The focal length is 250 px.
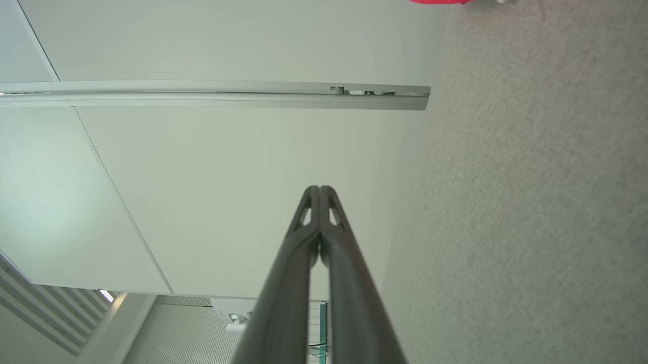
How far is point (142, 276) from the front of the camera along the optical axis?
115.7 centimetres

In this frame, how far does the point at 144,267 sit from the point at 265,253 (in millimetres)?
586

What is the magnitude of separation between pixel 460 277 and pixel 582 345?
0.399 ft

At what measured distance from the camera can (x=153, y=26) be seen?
58.7cm

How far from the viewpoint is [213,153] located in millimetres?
782

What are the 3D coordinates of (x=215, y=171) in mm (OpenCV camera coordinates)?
(-349, -22, 820)

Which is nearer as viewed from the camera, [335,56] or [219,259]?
[335,56]

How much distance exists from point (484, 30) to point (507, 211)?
16.7 centimetres

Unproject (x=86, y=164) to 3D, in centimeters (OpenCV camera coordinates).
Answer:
(-78.5, -4.5, 80.7)

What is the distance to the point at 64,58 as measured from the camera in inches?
24.86

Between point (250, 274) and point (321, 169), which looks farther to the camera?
point (250, 274)

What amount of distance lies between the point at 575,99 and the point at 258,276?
119.4cm

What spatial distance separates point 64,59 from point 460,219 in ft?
3.235

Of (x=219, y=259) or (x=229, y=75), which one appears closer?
(x=229, y=75)

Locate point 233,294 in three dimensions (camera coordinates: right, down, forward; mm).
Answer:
(-423, 558, 1183)

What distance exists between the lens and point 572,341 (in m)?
0.132

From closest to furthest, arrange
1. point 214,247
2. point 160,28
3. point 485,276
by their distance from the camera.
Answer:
point 485,276
point 160,28
point 214,247

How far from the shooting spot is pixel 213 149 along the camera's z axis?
77.6 cm

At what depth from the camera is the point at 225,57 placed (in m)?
0.625

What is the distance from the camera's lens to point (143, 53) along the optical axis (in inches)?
24.60

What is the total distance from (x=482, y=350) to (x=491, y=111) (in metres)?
0.209

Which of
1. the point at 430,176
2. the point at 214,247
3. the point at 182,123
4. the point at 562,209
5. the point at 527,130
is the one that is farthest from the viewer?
the point at 214,247

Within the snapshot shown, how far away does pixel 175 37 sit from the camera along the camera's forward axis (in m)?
0.600
